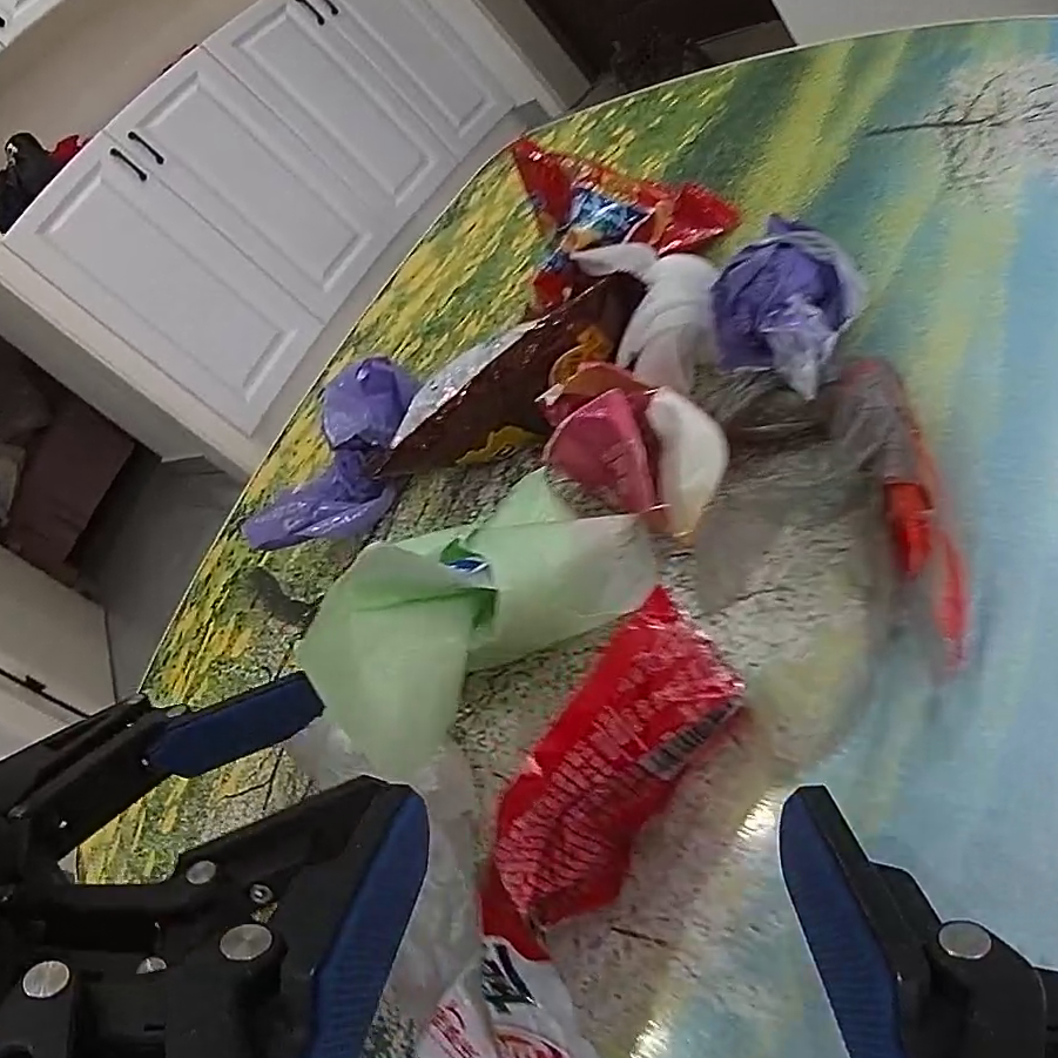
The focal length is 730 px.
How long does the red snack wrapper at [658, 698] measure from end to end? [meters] 0.063 m
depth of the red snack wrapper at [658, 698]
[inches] 5.2 in
